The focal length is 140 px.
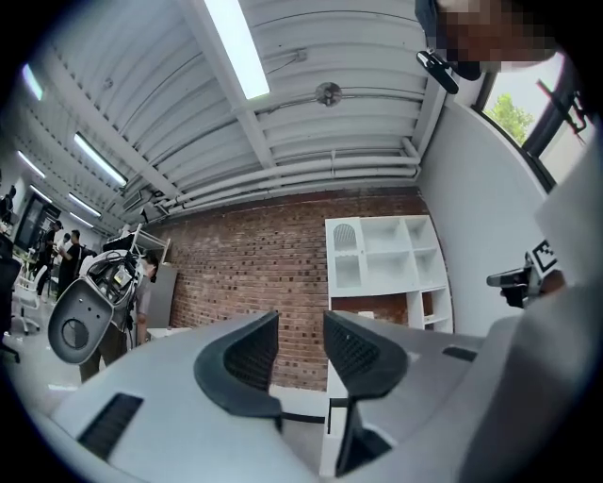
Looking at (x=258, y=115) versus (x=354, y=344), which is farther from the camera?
(x=258, y=115)

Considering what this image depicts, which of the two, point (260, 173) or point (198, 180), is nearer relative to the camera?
point (260, 173)

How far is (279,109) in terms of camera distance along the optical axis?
120.7 cm

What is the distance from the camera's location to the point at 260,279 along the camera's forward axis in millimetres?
1507

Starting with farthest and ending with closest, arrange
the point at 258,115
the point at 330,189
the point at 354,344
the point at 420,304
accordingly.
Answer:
the point at 330,189 → the point at 258,115 → the point at 420,304 → the point at 354,344

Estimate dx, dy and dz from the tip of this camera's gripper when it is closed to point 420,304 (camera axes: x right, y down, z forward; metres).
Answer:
(0.894, 0.427, 0.740)

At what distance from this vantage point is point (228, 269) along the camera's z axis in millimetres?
1642

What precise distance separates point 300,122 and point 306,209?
41.25 inches

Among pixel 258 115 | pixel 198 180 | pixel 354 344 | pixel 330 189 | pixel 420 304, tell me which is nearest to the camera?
pixel 354 344

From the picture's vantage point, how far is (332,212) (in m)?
1.676

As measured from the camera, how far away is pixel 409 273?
102.4 cm

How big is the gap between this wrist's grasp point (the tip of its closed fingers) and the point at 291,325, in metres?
1.382

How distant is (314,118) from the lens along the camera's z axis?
1285 millimetres

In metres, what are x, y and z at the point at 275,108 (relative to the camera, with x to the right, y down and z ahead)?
(-0.284, -1.420, 1.194)

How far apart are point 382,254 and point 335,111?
1.531m

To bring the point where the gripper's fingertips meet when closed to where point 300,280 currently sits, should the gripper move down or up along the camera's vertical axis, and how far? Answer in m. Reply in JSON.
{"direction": "down", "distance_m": 0.349}

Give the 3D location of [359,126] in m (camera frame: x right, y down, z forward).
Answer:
(0.669, -1.335, 1.337)

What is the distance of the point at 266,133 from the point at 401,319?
2478 millimetres

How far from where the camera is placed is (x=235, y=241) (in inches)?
70.36

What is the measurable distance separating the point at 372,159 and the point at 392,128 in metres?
0.598

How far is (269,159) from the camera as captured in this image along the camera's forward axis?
5.485 feet

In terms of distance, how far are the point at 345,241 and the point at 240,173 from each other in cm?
186.7

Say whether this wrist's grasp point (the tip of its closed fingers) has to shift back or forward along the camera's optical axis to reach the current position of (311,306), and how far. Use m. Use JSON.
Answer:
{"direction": "forward", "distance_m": 1.189}

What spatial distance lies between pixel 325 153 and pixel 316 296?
1.724 m

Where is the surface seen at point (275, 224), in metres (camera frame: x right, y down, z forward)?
(-0.332, -0.203, 1.763)

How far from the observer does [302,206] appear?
1798 millimetres

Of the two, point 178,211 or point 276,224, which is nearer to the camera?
point 276,224
